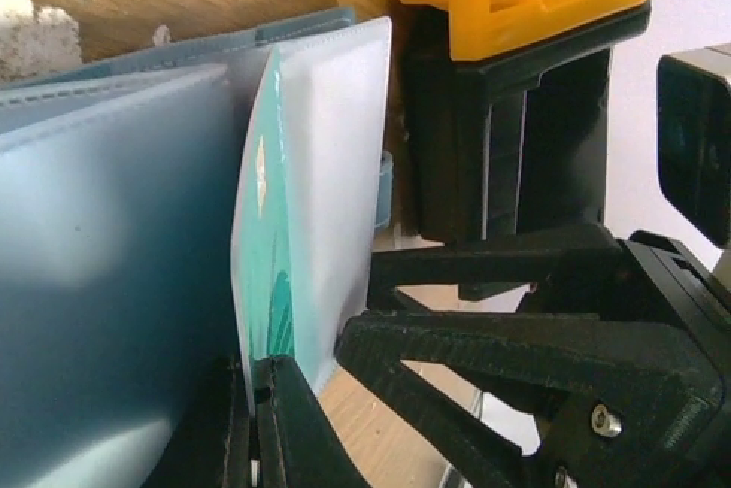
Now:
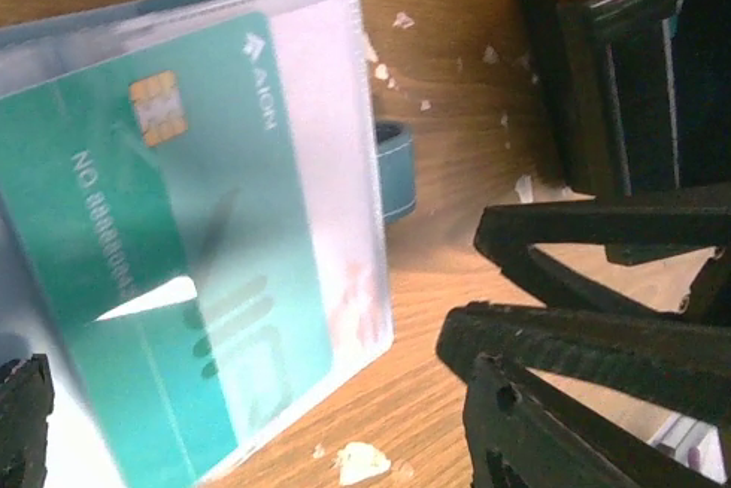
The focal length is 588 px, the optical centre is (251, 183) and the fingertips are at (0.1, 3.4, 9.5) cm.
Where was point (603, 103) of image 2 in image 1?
[476, 157]
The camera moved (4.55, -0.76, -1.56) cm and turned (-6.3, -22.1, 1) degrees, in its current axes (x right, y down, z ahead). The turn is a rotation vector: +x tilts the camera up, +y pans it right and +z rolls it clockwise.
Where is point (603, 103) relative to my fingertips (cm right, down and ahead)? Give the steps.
Same point in image 1: (476, 157)
Lens distortion: small
Without the rotation = (476, 157) rotated by (6.3, 22.1, -1) degrees = (805, 67)
Disparity in x = 805 - 603 = 202 px
Pixels from centre = 805 - 251 = 554 px
Depth = (focal length · move right - pixels from centre · move ahead) / disparity = (588 · 4.55 - 554 · (-1.56)) / 202 = (2675.4 - (-864.24)) / 202 = 3539.64 / 202 = 17.5 cm
Right of the camera = (x - centre x) · depth / focal length = (603 - 251) · 17.5 / 588 = 10.5 cm
Down from the camera = (y - centre y) · depth / focal length = (103 - 183) · 17.5 / 588 = -2.4 cm
From the fingertips = (right, down, depth) - fingertips = (10.5, -2.4, 17.5) - (0.1, 3.4, 9.5) = (10.4, -5.8, 8.0) cm
Between the fingers? no
